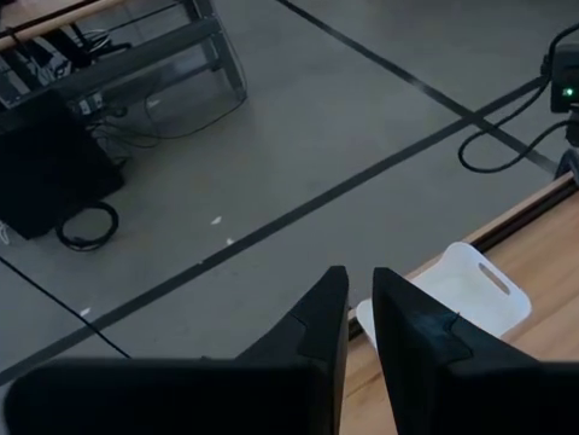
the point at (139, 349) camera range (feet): 5.6
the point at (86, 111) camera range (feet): 8.5
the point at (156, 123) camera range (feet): 9.3
